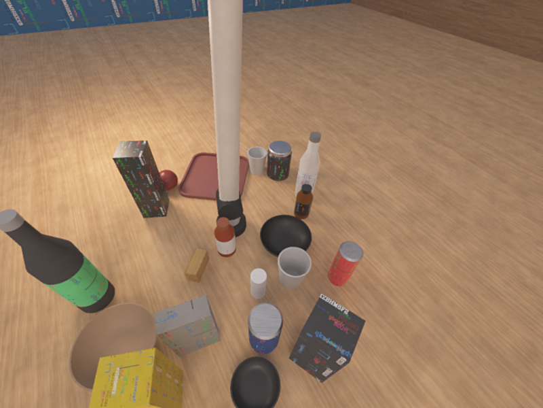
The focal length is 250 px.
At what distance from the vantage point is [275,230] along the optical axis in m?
0.748

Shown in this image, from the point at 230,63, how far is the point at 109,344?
1.969ft

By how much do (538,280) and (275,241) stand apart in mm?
716

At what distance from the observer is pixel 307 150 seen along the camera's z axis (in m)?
0.723

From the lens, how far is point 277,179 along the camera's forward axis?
88.4cm

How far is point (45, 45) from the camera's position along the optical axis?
1.635 metres

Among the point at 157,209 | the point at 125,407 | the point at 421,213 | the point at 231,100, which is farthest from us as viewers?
the point at 421,213

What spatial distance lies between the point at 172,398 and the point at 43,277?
304 millimetres

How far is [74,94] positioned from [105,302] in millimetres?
1152

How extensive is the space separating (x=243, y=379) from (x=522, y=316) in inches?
26.80

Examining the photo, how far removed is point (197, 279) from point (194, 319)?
204 millimetres

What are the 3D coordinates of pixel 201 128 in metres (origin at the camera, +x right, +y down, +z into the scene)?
(-0.302, -0.326, 1.097)

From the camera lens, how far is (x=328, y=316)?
1.314 ft

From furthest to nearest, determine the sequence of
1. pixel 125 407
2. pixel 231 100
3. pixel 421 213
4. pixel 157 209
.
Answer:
1. pixel 421 213
2. pixel 157 209
3. pixel 231 100
4. pixel 125 407

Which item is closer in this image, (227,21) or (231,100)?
(227,21)

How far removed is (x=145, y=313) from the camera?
0.553m

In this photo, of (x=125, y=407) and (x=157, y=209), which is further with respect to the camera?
(x=157, y=209)

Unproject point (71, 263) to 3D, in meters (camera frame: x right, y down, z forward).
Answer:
(-0.366, 0.109, 0.467)

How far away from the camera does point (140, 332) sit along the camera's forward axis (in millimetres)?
553

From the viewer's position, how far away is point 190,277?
62.1 centimetres

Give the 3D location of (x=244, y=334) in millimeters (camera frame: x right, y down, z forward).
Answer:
(-59, 289, 564)

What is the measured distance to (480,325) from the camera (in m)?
0.602
